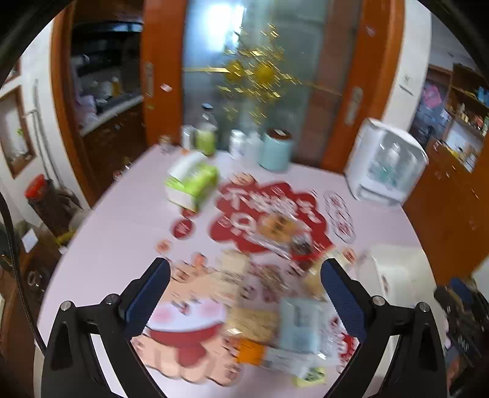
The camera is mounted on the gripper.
the teal canister near <277, 148> broader than 5 centimeters
Yes or no?
Yes
What's the depth to the teal canister near <277, 148>? A rough figure will do.
60 centimeters
